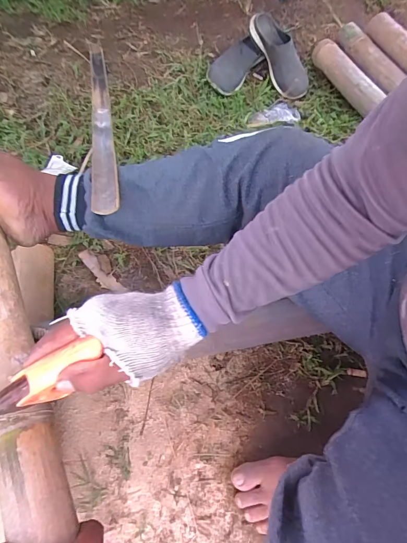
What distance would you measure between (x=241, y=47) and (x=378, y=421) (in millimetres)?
1070

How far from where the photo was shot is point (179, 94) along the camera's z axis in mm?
974

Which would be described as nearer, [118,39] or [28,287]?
[28,287]

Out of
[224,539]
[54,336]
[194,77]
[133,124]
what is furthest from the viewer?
[194,77]

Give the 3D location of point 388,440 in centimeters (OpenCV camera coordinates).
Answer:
(12.4, 11.3, 22.4)

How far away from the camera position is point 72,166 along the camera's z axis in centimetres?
80.4

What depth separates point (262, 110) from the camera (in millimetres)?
957

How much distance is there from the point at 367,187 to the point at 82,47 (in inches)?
43.22

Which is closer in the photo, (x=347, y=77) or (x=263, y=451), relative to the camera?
(x=263, y=451)

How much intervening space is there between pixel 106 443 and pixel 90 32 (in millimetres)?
1191

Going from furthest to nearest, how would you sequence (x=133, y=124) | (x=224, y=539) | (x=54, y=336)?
(x=133, y=124), (x=224, y=539), (x=54, y=336)

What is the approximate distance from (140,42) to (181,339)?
109.1cm

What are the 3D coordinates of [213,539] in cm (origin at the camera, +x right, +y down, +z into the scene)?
(1.3, 36.8, 46.1)

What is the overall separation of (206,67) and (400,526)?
1.155 meters

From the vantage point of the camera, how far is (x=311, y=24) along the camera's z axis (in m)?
1.162

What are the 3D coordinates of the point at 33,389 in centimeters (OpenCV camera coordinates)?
(-15.0, 10.4, 29.5)

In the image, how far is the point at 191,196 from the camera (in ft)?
1.538

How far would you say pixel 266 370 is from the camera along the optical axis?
1.846 ft

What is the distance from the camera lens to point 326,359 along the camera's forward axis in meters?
0.570

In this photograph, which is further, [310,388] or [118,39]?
[118,39]

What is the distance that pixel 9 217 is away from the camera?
1.575ft

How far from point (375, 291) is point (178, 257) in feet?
1.219

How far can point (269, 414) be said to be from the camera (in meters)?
0.532
